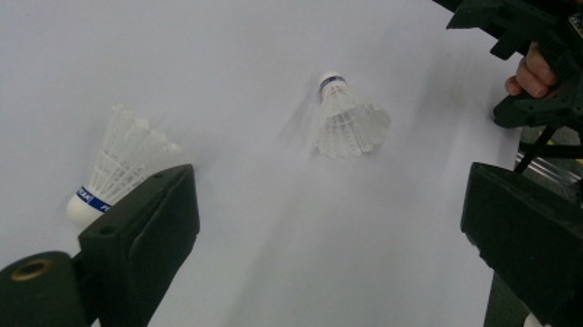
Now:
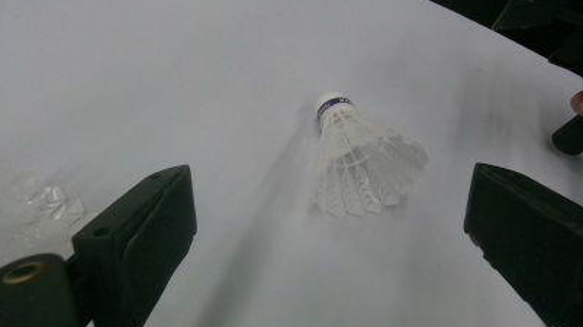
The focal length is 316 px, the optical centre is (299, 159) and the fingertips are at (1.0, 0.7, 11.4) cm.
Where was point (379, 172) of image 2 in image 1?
[360, 129]
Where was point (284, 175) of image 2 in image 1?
[296, 128]
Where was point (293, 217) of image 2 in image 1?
[302, 156]
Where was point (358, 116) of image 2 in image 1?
[348, 90]
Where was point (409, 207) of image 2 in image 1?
[380, 153]
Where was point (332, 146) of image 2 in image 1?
[329, 109]
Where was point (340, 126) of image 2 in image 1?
[334, 96]
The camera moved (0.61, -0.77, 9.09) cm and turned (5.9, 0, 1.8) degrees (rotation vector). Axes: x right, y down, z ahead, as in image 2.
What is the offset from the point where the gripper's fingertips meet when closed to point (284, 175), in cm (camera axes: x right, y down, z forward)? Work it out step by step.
In image 1: (296, 128)
Lens distortion: small
Without the rotation = (296, 128) rotated by (-5.9, 0, -1.8) degrees = (296, 161)
Shift in y = 161 - 175 = -14 px
Pixels from centre = 161 - 159 = 2 px
Depth = (focal length * move down - pixels from centre * move ahead) / shift = (316 * (-0.77) - 2 * 9.09) / (-14) = (-243.32 - 18.18) / (-14) = -261.5 / (-14) = 18.7 cm
Right of the camera = (x - centre x) * depth / focal length = (284 - 299) * 18.7 / 316 = -0.9 cm
Down from the camera = (y - centre y) * depth / focal length = (175 - 159) * 18.7 / 316 = 0.9 cm
From the fingertips = (right, down, depth) - fingertips = (-0.9, 0.9, 18.7) - (1.0, 0.7, 11.4) = (-1.9, 0.2, 7.3) cm
Would the fingertips close on that exact spot? no
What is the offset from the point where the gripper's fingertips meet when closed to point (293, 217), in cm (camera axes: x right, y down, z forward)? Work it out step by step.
In image 1: (302, 156)
Lens distortion: small
Without the rotation = (302, 156) rotated by (-5.9, 0, -1.8) degrees = (302, 189)
Shift in y = 189 - 217 = -28 px
Pixels from centre = 189 - 159 = 30 px
Depth = (focal length * move down - pixels from centre * move ahead) / shift = (316 * (-0.77) - 30 * 9.09) / (-28) = (-243.32 - 272.7) / (-28) = -516.02 / (-28) = 18.4 cm
Right of the camera = (x - centre x) * depth / focal length = (293 - 299) * 18.4 / 316 = -0.3 cm
Down from the camera = (y - centre y) * depth / focal length = (217 - 159) * 18.4 / 316 = 3.4 cm
From the fingertips = (right, down, depth) - fingertips = (-0.3, 3.4, 18.4) - (1.0, 0.7, 11.4) = (-1.3, 2.7, 7.0) cm
Would the fingertips close on that exact spot? no
